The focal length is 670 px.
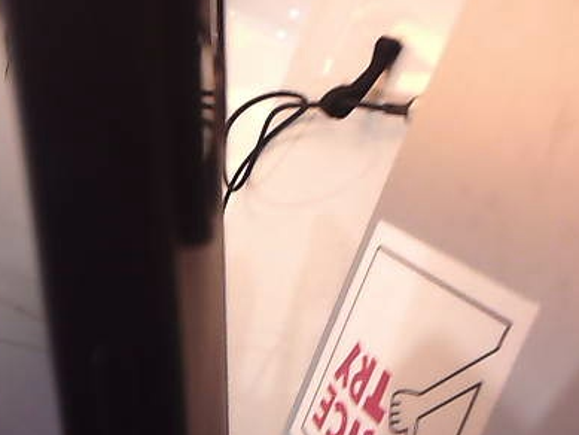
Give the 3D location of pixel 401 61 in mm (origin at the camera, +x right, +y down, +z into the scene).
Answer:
(54, -76, 332)

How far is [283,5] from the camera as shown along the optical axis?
54.1 cm

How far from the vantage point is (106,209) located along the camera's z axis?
55 millimetres

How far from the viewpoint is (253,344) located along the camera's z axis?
14.83 inches

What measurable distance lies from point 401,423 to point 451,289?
0.044m

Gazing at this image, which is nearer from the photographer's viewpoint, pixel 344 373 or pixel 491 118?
pixel 491 118

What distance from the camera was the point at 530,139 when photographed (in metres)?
0.200

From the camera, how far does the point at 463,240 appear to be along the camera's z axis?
0.698 ft

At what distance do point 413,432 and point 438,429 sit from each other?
0.011 meters

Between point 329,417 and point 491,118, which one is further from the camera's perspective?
point 329,417

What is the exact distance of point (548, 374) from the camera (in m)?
0.168

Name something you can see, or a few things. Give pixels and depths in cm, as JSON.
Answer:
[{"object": "phone", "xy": [113, 200], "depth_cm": 5.4}]

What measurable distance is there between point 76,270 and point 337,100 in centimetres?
31.2

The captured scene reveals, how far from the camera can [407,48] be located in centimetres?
33.0

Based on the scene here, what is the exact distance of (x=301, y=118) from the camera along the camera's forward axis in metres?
0.427

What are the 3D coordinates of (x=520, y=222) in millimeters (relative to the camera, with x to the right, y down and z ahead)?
(64, 1, 193)

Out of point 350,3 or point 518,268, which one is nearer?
point 518,268

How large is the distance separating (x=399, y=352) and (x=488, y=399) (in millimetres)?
44
